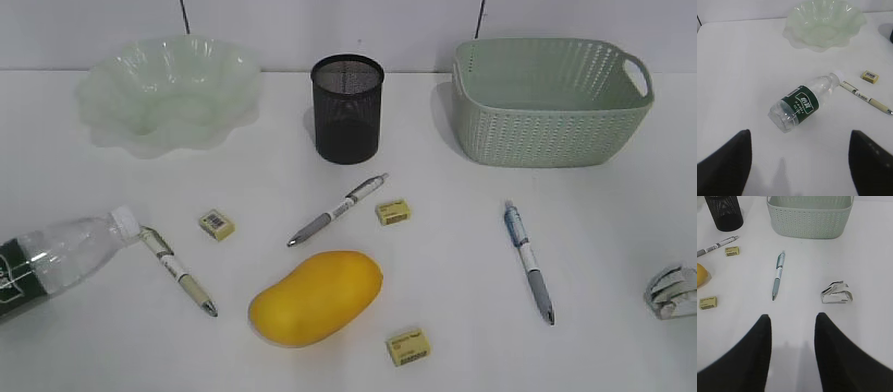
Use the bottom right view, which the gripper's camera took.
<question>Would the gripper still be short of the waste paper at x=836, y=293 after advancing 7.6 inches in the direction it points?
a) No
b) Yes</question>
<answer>b</answer>
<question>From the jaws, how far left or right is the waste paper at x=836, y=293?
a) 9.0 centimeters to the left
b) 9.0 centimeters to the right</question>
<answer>b</answer>
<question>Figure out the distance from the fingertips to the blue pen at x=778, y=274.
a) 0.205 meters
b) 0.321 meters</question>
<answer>b</answer>
